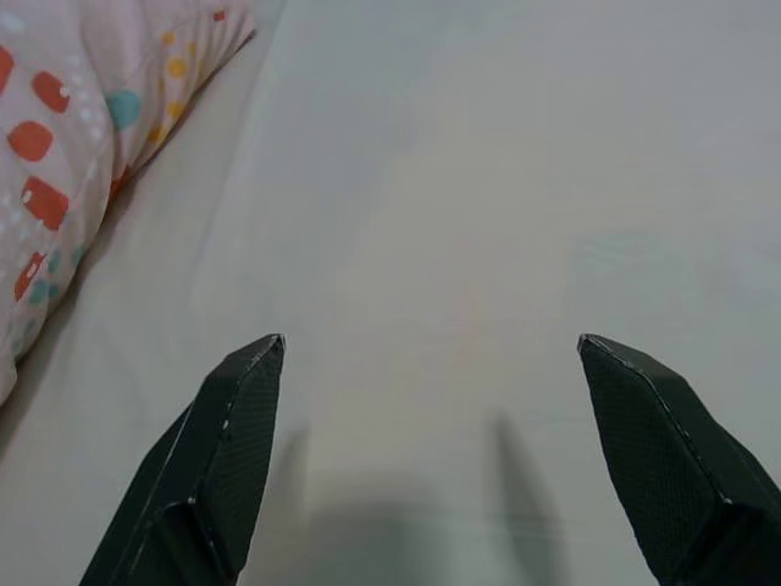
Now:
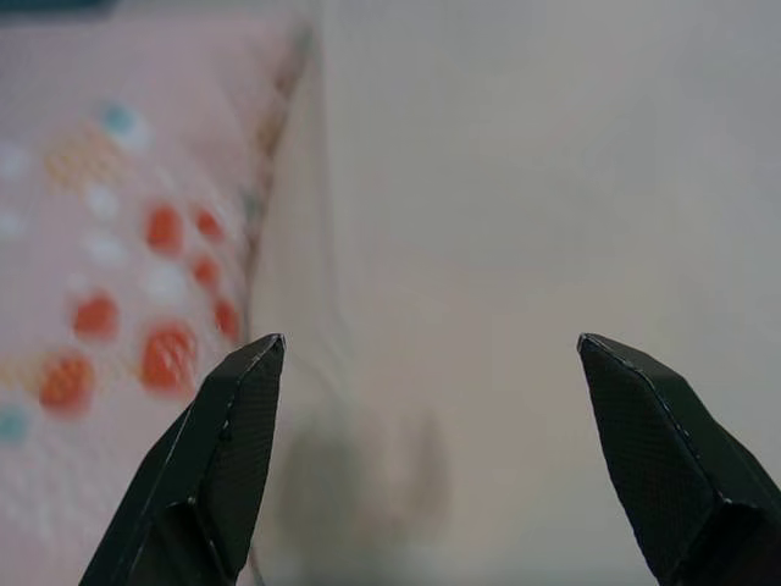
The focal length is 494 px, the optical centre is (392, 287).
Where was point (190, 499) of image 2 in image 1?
on the gripper
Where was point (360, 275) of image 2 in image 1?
[258, 253]
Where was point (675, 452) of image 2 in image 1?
on the gripper
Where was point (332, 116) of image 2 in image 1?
[299, 91]
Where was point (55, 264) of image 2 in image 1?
out of view
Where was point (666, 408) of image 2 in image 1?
on the gripper
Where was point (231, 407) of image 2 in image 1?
on the gripper
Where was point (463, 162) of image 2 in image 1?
[438, 132]
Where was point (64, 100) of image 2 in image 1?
out of view
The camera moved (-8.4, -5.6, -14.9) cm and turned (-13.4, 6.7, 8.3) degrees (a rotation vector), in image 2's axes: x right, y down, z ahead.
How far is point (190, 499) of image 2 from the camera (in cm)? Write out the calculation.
Match in image 1: it moves with the camera, so can't triangulate
Depth by eye ≈ 6.6 cm
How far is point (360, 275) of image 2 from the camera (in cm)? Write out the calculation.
Match in image 1: (258, 253)
Lens distortion: small
Without the rotation = (258, 253) rotated by (13.4, -6.7, -8.3) degrees = (174, 155)
Disparity in x = 174 - 360 = -186 px
Pixels from centre = 174 - 392 = -218 px
Depth = (focal length * move right - pixels from centre * move ahead) / disparity = (494 * (-8.4) - (-218) * (-14.9)) / (-186) = (-4149.6 - 3248.2) / (-186) = -7397.8 / (-186) = 39.8 cm
